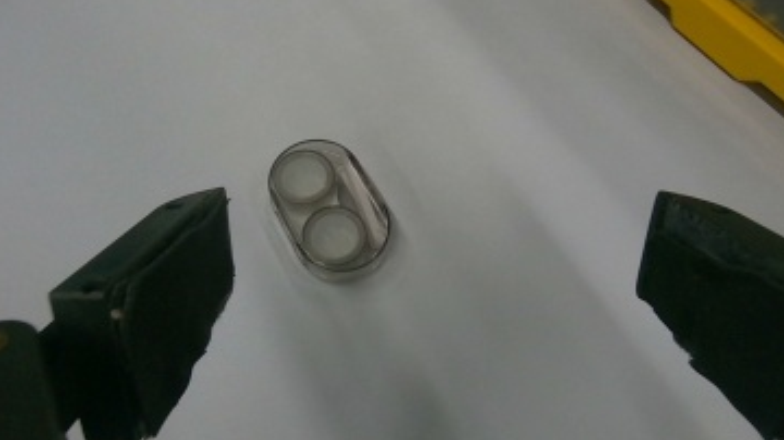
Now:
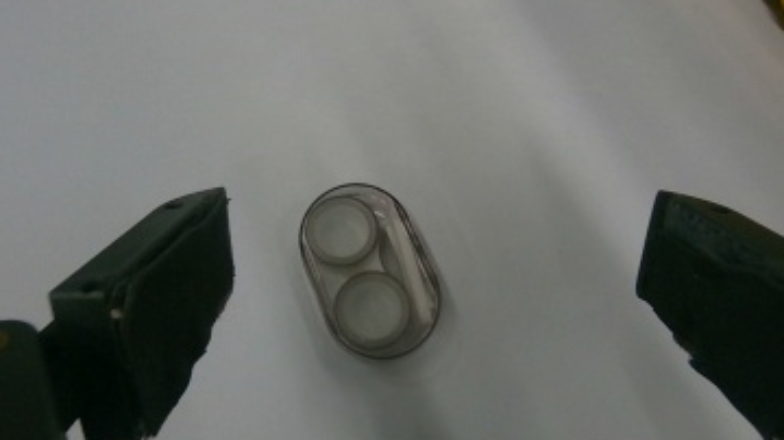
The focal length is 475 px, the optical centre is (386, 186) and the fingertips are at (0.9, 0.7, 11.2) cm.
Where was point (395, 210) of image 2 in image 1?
[348, 158]
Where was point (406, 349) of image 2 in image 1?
[363, 262]
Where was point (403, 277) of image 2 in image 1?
[358, 209]
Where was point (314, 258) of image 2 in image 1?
[282, 199]
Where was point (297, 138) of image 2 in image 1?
[261, 113]
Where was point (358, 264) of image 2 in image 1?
[319, 201]
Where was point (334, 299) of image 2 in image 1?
[301, 229]
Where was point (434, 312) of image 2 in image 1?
[385, 235]
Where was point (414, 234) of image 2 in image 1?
[365, 177]
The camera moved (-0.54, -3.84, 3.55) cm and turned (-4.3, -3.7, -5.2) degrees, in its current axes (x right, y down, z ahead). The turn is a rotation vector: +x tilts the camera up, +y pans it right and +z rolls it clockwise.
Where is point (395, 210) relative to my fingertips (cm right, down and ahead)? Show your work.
Same point in image 1: (348, 158)
Lens distortion: small
Corrected for the turn = (348, 158) rotated by (4.3, 3.7, 5.2) degrees = (383, 120)
Parallax in y = 120 - 210 = -90 px
Pixels from centre = 120 - 186 = -66 px
Depth = (focal length × move down - pixels from centre × move ahead) / parallax = (475 × (-3.84) - (-66) × 3.55) / (-90) = (-1824 - (-234.3)) / (-90) = -1589.7 / (-90) = 17.7 cm
Right of the camera = (x - centre x) × depth / focal length = (395 - 386) × 17.7 / 475 = 0.3 cm
Down from the camera = (y - centre y) × depth / focal length = (210 - 186) × 17.7 / 475 = 0.9 cm
From the fingertips = (right, down, depth) - fingertips = (0.3, 0.9, 17.7) - (0.9, 0.7, 11.2) = (-0.6, 0.2, 6.5) cm
Between the fingers? no
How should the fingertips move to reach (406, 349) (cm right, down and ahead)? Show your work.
Same point in image 1: (363, 262)
Lens distortion: small
Corrected for the turn = (363, 262) rotated by (4.3, 3.7, 5.2) degrees = (389, 225)
Parallax in y = 225 - 349 = -124 px
Pixels from centre = 225 - 186 = 39 px
Depth = (focal length × move down - pixels from centre × move ahead) / parallax = (475 × (-3.84) - 39 × 3.55) / (-124) = (-1824 - 138.45) / (-124) = -1962.45 / (-124) = 15.8 cm
Right of the camera = (x - centre x) × depth / focal length = (406 - 386) × 15.8 / 475 = 0.7 cm
Down from the camera = (y - centre y) × depth / focal length = (349 - 186) × 15.8 / 475 = 5.4 cm
From the fingertips = (right, down, depth) - fingertips = (0.7, 5.4, 15.8) - (0.9, 0.7, 11.2) = (-0.2, 4.7, 4.6) cm
Between the fingers? no
